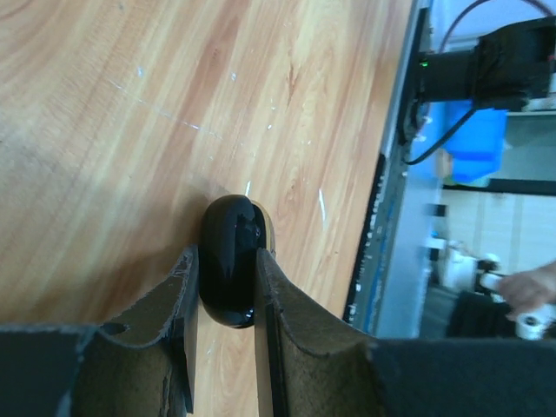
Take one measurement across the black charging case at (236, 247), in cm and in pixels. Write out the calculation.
True size ≈ 5.0 cm
Edge pixels: (223, 324), (245, 197)
Size in the image = √((245 − 223)² + (324 − 197)²) = 129 px
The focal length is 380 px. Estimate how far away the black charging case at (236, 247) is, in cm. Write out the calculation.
Distance from the camera = focal length × true size ÷ size in the image = 380 × 5.0 ÷ 129 = 14.7 cm
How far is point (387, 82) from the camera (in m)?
0.406
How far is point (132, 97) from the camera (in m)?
0.125
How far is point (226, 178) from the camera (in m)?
0.174
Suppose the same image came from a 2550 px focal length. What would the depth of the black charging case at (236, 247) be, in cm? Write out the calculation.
Distance from the camera = focal length × true size ÷ size in the image = 2550 × 5.0 ÷ 129 = 98.8 cm
